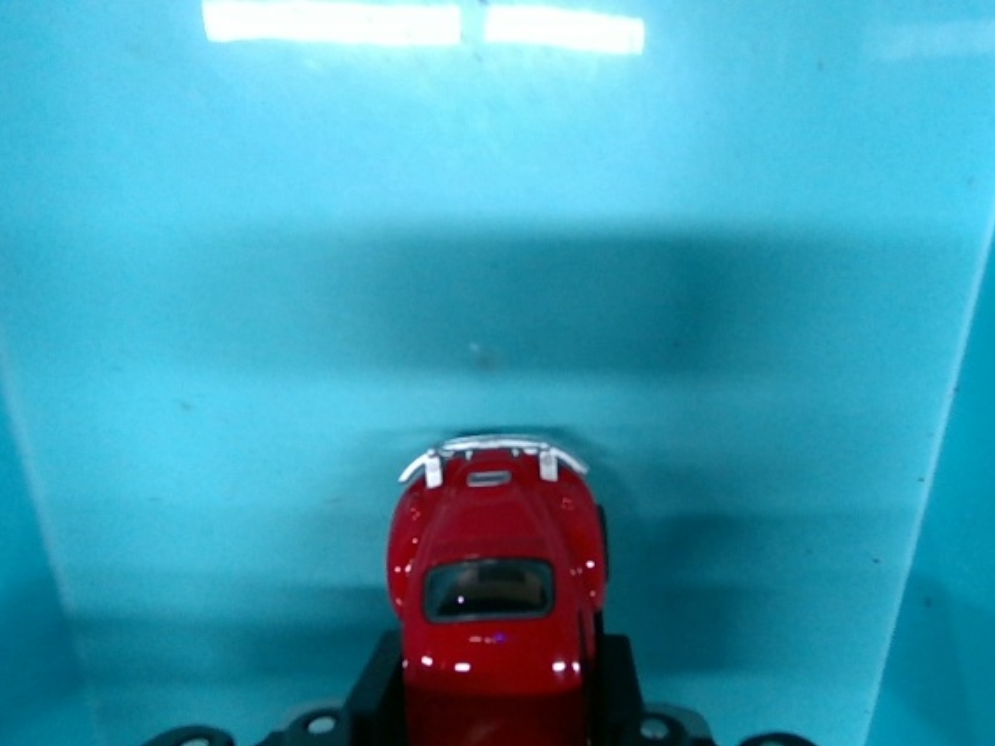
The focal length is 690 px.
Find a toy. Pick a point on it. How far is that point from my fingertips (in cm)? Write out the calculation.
Where the fingertips would meet: pixel (509, 674), depth ≈ 16.4 cm
Toy: pixel (494, 582), depth ≈ 12.7 cm
Forward = object depth − fingertip depth = 12.7 − 16.4 = -3.7 cm
Right of the fingertips ≈ 0.0 cm
Down from the fingertips ≈ -3.1 cm
Straight-line distance = √(forward² + right² + down²) = √((-3.7)² + 0.0² + (-3.1)²) = 4.8 cm
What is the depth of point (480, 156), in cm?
13.8
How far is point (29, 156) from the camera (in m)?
0.14
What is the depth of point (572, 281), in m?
0.15
